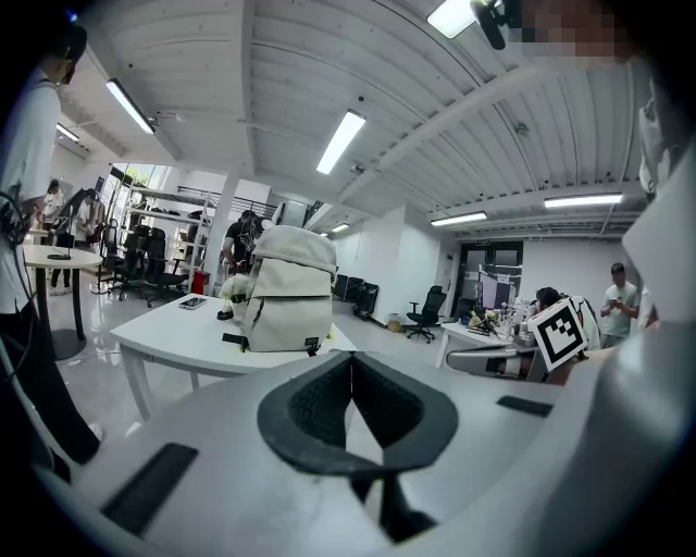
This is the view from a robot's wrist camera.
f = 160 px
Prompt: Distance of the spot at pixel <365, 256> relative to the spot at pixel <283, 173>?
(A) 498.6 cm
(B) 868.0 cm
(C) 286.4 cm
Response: (C) 286.4 cm

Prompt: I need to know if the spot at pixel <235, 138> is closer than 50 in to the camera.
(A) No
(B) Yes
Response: (A) No

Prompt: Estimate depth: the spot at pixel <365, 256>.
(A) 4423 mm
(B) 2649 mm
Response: (A) 4423 mm

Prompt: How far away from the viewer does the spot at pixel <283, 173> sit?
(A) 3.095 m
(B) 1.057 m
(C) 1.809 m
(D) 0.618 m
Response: (A) 3.095 m

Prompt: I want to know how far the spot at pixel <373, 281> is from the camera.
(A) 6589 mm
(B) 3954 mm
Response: (B) 3954 mm

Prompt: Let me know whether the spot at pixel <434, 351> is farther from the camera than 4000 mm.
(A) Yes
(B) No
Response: (B) No

